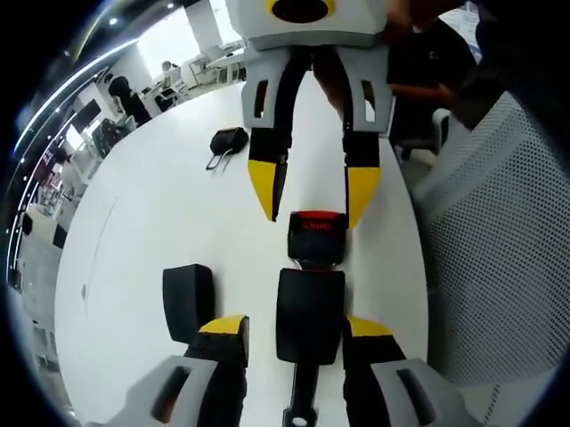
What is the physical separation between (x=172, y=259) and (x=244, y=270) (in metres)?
0.103

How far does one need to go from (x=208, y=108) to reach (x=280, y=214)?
41.1 centimetres

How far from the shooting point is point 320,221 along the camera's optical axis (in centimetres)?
15.6

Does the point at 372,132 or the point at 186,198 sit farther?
the point at 186,198

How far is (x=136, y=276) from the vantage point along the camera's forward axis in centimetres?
19.2

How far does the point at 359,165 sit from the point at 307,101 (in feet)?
0.970

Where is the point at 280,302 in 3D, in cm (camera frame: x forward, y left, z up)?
(13.1, 1.0, -5.5)

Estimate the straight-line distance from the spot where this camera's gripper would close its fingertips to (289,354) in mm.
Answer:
37

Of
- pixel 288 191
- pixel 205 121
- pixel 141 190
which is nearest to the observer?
pixel 288 191

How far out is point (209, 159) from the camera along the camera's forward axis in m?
0.268

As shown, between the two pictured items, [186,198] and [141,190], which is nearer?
[186,198]

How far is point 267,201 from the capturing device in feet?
0.453

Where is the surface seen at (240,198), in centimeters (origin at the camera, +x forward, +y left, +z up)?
(21.9, 6.4, 3.3)

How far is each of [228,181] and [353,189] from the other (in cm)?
17.7

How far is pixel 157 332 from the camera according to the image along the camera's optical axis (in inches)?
6.08

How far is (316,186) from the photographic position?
21.1cm

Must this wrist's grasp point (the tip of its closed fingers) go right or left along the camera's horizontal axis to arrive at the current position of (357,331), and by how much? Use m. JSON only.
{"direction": "right", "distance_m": 0.028}

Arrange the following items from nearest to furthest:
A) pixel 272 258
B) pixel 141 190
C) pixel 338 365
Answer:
pixel 338 365, pixel 272 258, pixel 141 190

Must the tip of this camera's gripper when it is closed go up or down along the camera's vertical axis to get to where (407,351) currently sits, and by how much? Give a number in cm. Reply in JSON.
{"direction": "down", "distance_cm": 5.4}

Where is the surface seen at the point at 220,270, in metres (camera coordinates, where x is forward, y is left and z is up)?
(0.181, 0.076, -0.046)

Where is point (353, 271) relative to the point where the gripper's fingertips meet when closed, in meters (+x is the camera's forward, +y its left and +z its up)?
(0.047, -0.050, 0.017)

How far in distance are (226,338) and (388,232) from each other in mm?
169

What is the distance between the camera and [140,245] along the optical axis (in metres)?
0.215

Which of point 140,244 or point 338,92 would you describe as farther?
point 140,244

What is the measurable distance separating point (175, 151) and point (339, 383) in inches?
17.61

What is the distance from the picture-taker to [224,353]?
6.2cm

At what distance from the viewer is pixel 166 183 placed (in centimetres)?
26.4
